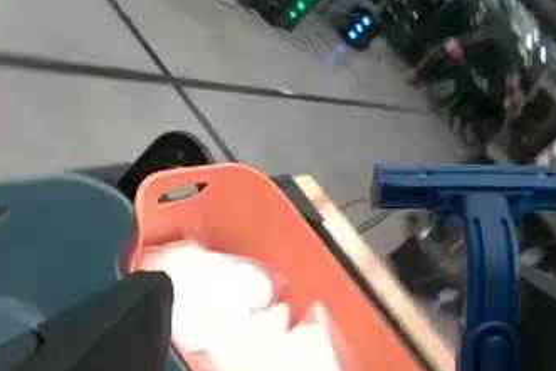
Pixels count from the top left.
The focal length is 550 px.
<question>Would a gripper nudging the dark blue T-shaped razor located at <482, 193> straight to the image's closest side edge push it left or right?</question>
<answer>Right.</answer>
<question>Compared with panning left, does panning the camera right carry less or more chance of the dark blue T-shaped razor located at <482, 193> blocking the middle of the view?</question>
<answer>More.</answer>
